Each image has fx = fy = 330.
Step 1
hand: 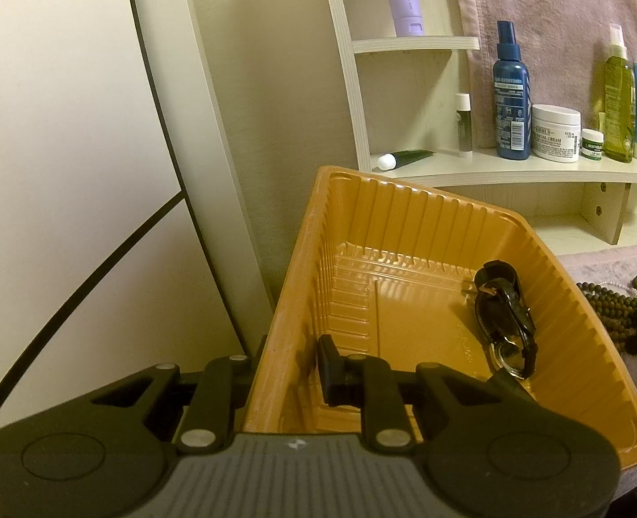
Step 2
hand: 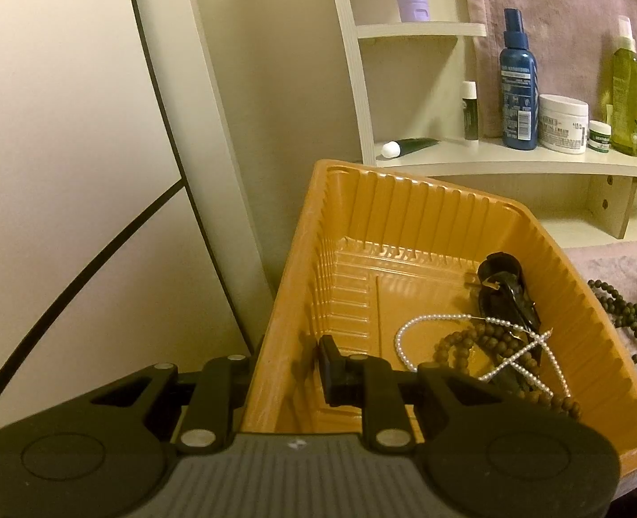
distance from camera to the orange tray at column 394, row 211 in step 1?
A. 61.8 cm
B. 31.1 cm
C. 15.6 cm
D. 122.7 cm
B

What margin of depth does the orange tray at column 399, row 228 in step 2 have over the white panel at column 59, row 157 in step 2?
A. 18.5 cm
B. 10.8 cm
B

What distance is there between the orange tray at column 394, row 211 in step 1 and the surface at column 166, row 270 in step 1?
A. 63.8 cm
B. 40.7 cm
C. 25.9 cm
C

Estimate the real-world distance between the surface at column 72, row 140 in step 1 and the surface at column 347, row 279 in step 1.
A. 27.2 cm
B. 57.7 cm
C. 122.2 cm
A

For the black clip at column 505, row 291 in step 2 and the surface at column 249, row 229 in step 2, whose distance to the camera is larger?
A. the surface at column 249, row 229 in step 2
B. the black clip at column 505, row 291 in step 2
A

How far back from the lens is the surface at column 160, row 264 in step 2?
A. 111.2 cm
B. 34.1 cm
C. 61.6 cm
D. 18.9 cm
B

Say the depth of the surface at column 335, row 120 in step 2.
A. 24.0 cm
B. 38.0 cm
B

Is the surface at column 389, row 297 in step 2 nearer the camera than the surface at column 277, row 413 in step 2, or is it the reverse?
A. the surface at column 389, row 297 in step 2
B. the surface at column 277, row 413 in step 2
B

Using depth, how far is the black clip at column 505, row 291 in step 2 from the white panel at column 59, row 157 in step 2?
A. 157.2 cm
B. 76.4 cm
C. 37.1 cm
C

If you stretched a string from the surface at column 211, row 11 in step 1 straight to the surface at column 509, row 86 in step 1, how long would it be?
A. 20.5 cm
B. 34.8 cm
B

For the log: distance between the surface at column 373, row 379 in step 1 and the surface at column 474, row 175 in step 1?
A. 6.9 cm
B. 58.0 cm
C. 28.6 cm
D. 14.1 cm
C

